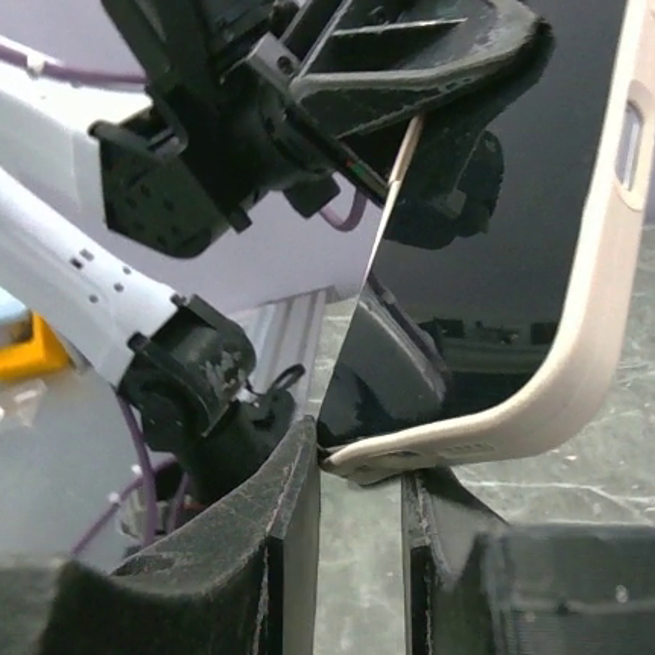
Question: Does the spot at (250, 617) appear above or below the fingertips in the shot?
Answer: below

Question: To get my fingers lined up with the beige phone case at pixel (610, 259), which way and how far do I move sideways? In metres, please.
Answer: 0.038 metres to the right

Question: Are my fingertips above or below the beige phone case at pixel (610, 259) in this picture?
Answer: below

